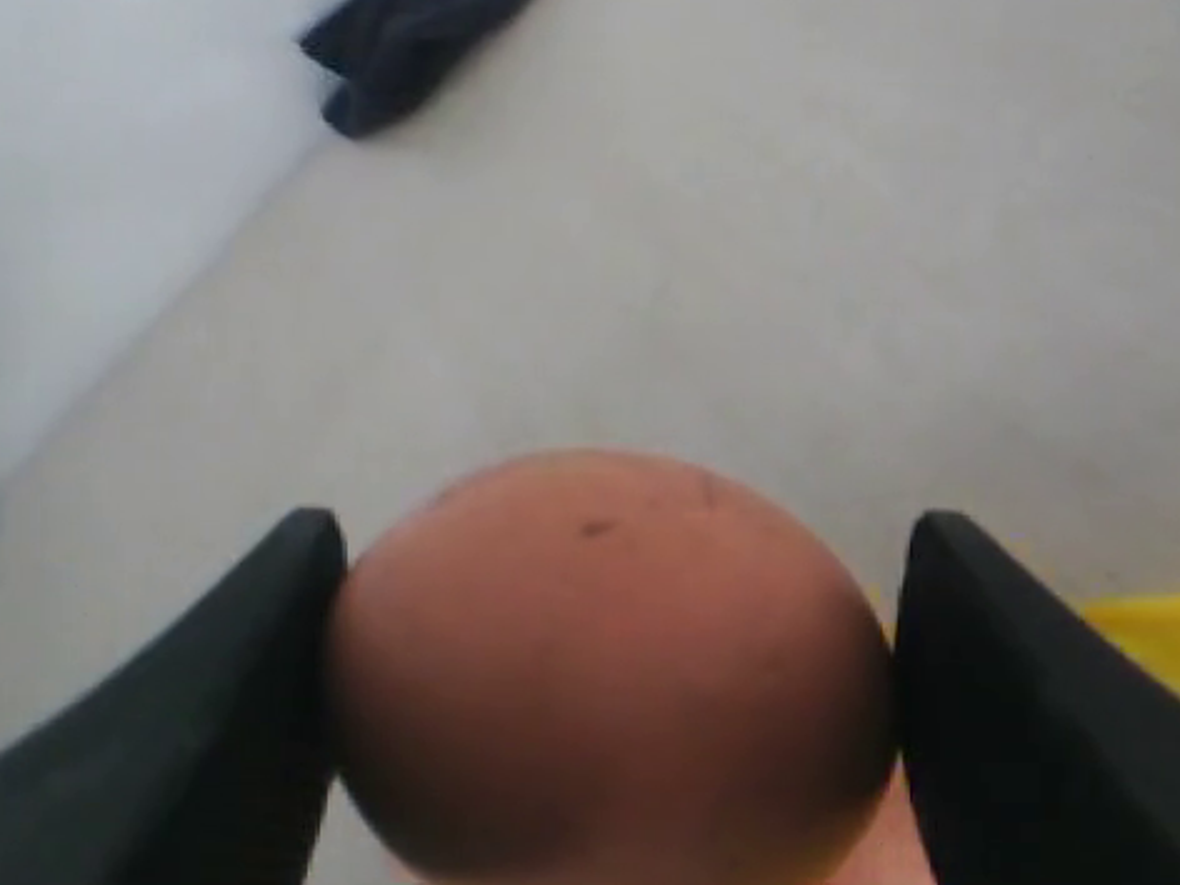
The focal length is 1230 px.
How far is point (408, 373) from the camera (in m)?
0.53
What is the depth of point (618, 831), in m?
0.09
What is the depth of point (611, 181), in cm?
50.9
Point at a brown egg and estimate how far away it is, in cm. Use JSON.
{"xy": [608, 673], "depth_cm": 9.3}
